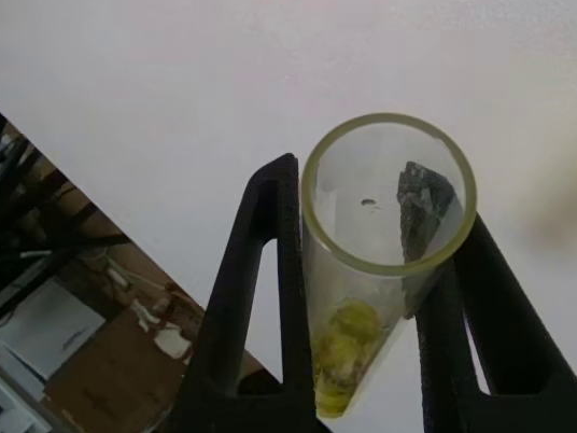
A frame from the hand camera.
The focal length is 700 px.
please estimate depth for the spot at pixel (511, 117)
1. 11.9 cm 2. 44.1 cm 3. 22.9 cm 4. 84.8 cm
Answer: 3
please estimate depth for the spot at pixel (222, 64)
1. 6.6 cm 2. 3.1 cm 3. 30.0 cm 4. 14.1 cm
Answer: 3
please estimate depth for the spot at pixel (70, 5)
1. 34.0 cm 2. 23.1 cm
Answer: 1
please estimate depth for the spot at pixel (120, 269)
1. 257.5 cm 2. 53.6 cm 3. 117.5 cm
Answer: 1
